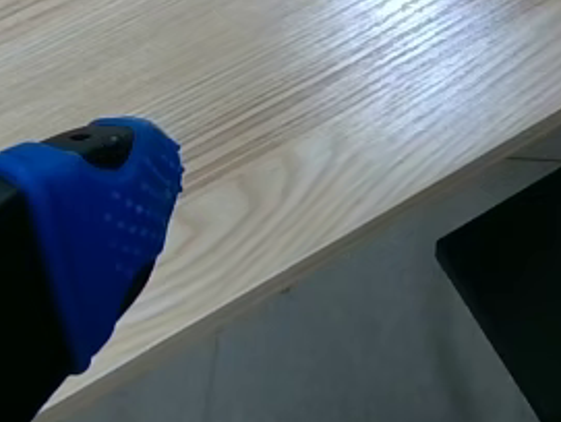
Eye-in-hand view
| lens-to-point at (516, 63) distance (centimeters) | 26.4 |
| depth to the point at (27, 129) (centimeters) | 28.2 |
| the point at (137, 108) distance from lens (centimeters) | 27.9 |
| true distance the point at (137, 108) to the point at (27, 129) (centimeters) | 3.6 |
| the point at (421, 25) distance from viewpoint (centimeters) | 27.4 |
| the point at (27, 121) distance from viewpoint (centimeters) | 28.3 |
| estimated depth of the point at (510, 40) (centimeters) | 26.7 |
| distance camera to the point at (253, 247) (centimeters) | 25.7 |
